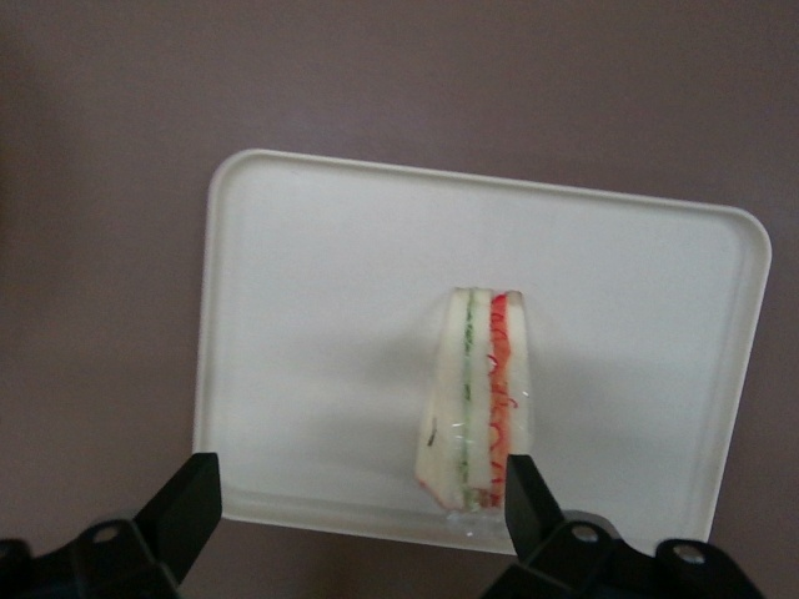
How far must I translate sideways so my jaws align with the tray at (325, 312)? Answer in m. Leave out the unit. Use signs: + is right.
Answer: -0.042
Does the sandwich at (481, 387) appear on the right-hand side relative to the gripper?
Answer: yes
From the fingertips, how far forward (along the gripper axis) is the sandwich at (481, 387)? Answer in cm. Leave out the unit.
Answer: 8.5
